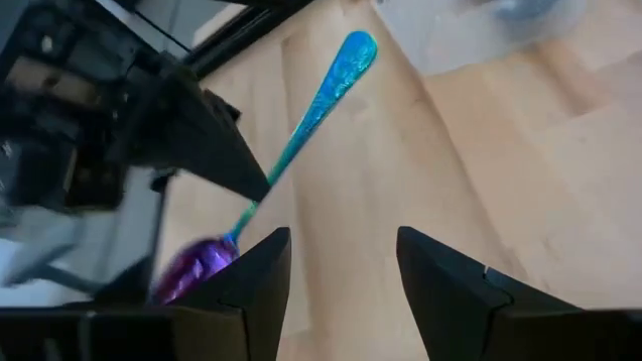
For my depth test, please say which of the surface at (160,24) and the surface at (213,105) is the farther object. surface at (160,24)
Calculate the distance from the surface at (213,105) to the surface at (160,24). Measure in cm. 48.9
Find the distance between the surface at (397,295) and the camera. Measure in cm. 21.4
I need to know which is nearer the camera, the surface at (238,279) or the surface at (536,128). surface at (238,279)
What is the distance between the camera and the surface at (188,128)? Measure in cm. 17.9
Camera-to-surface at (475,165) range? Measure in cm. 22.7
